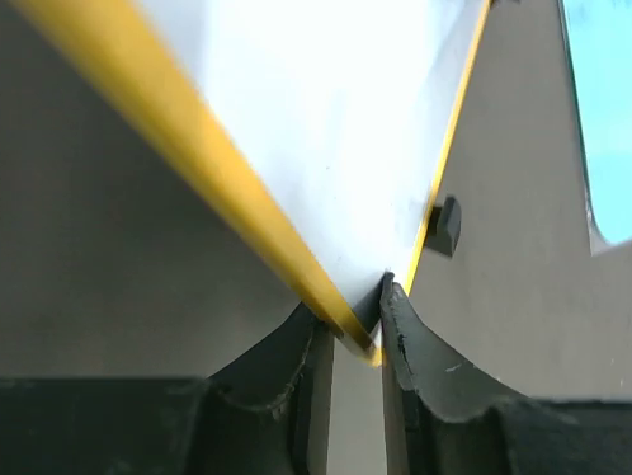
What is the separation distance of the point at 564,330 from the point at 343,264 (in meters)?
0.23

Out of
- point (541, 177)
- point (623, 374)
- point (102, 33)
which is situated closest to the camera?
point (102, 33)

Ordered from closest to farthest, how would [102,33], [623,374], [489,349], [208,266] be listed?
[102,33], [208,266], [489,349], [623,374]

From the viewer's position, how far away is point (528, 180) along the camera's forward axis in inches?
10.92

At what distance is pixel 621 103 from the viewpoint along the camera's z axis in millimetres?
360

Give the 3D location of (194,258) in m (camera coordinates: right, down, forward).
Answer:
(-0.038, 0.007, 0.160)

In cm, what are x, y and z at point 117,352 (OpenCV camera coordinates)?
(-5.6, 3.3, 14.6)

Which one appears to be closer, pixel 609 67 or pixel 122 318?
pixel 122 318

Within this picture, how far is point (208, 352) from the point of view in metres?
0.16

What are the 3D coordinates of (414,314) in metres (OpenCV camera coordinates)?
(0.023, 0.018, 0.116)

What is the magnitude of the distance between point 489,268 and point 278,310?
12.6 centimetres

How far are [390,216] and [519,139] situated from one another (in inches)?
6.48

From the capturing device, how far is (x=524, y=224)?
0.27 m

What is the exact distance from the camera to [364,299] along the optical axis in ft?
0.44

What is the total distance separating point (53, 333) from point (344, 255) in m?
0.08

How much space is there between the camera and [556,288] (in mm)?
288

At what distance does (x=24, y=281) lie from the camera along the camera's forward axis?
0.13m

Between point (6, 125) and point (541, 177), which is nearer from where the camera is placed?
point (6, 125)

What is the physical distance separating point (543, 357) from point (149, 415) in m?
0.29

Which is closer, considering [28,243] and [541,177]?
[28,243]

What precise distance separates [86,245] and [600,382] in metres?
0.32

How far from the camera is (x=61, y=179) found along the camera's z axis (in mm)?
140

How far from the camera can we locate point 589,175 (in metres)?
0.32
